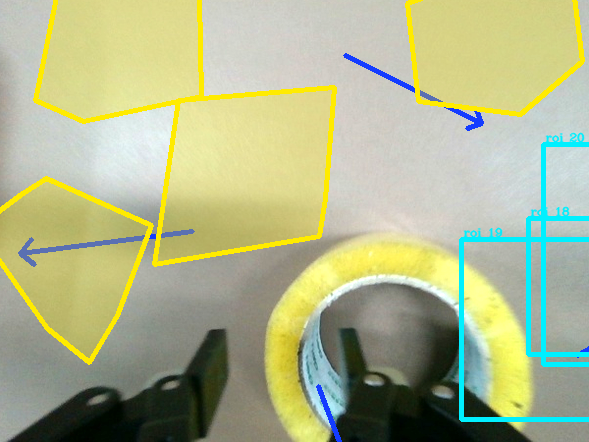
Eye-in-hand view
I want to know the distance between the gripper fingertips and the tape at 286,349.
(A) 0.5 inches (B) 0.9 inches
(A) 0.5 inches
